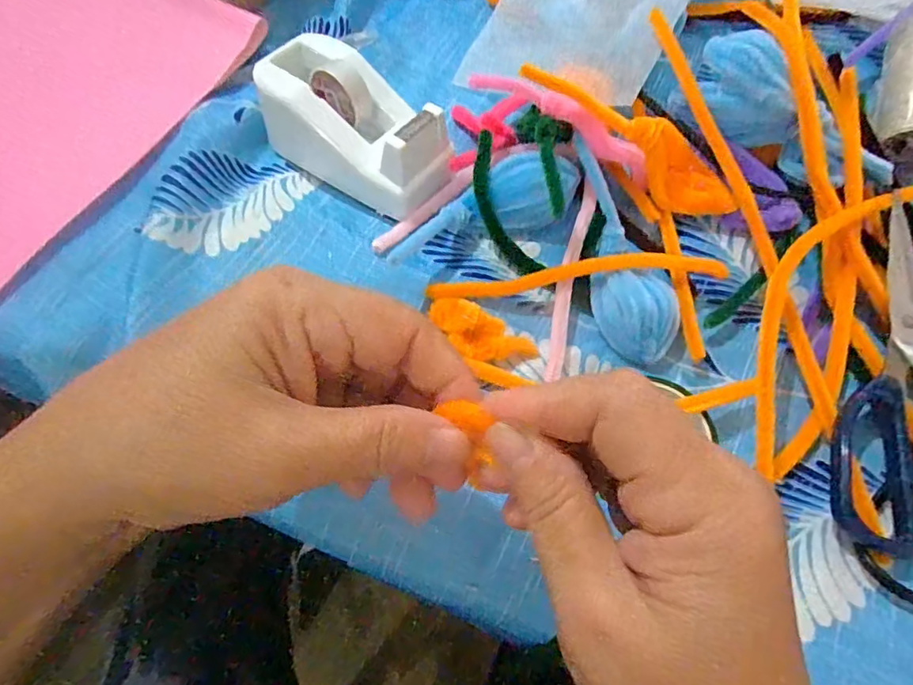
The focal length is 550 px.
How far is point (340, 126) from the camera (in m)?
0.262
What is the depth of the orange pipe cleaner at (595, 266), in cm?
26.4
